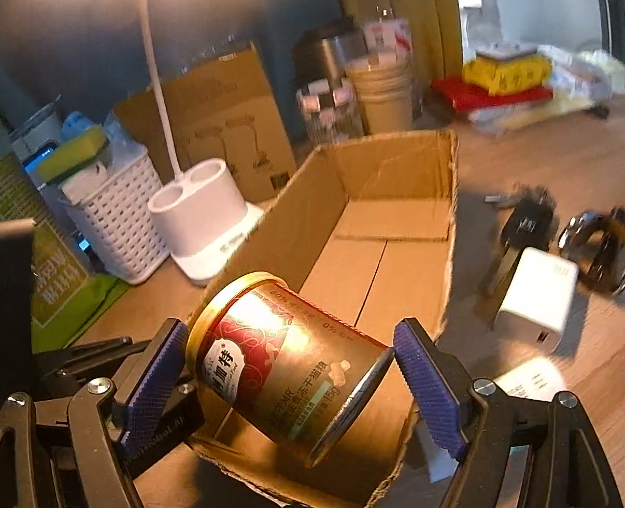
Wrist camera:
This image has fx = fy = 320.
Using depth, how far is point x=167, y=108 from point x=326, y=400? ~0.299 metres
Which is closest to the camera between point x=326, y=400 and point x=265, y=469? It looks like point x=326, y=400 is nearer.
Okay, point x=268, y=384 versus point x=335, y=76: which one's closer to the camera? It looks like point x=268, y=384 is nearer.
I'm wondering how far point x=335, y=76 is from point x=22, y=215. roughly 0.377 metres
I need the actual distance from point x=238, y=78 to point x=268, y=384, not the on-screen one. Straight line: 0.269 metres.
